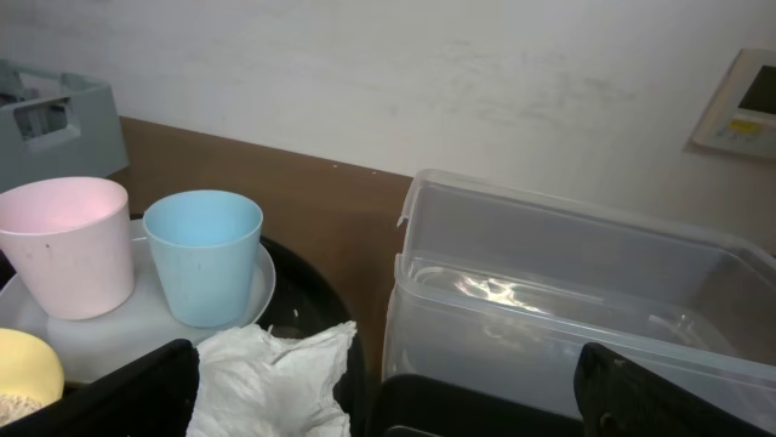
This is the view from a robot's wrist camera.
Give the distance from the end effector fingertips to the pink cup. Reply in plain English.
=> Approximately 24.3 centimeters.
